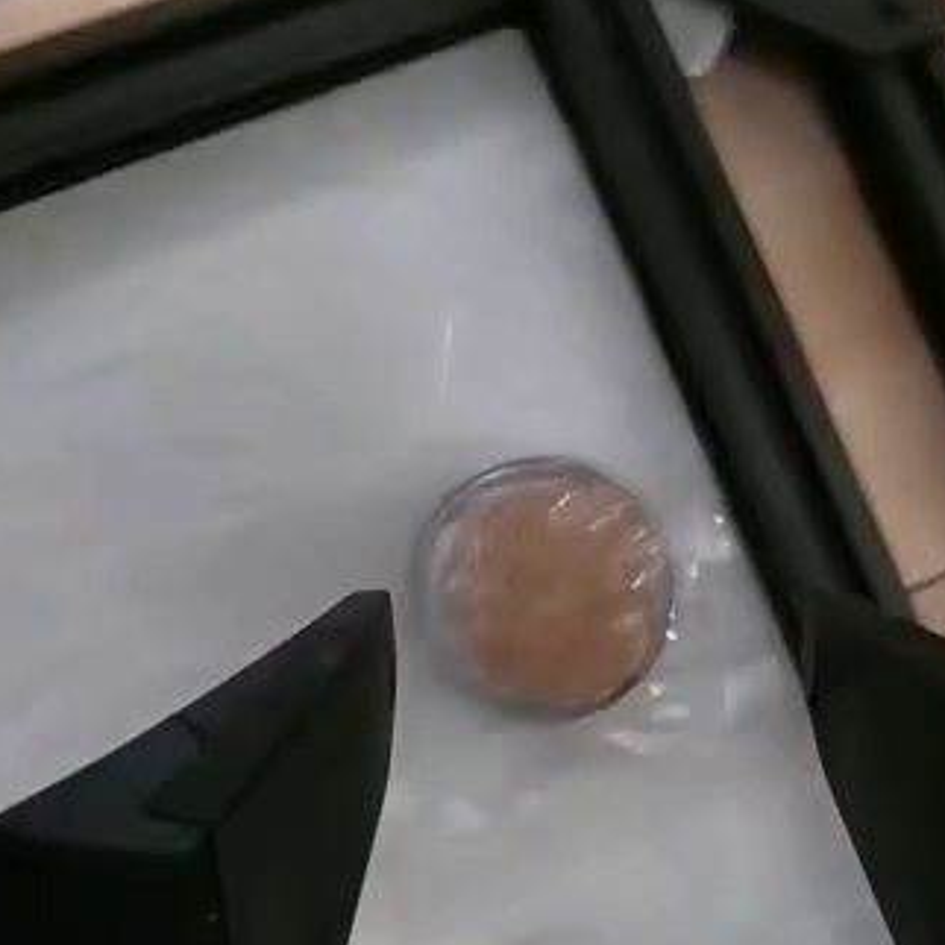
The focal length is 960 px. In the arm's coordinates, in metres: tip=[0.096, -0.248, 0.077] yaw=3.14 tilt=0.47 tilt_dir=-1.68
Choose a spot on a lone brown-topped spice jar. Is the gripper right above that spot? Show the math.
Lone brown-topped spice jar: at (547, 588)
Going straight down, the gripper lands at: (571, 615)
Gap right in the image ≈ -0.004 m
Gap up in the image ≈ 0.004 m
Image right, in the arm's axes = (cos(yaw), sin(yaw)) = (cos(3.14), sin(3.14)) = (-1.000, 0.002)
Image up, in the arm's axes = (-sin(yaw), cos(yaw)) = (-0.002, -1.000)
Move = gap right × image right + gap up × image up = -0.004 × (-1.000, 0.002) + 0.004 × (-0.002, -1.000) = (0.004, -0.004) m
Goal = tip + move = (0.096, -0.248) + (0.004, -0.004) = (0.100, -0.252) m
Distance to move = √(0.004² + (-0.004)²) = 0.006 m
Lined up (within 0.02 m)? 0.006 < 0.02, so yes
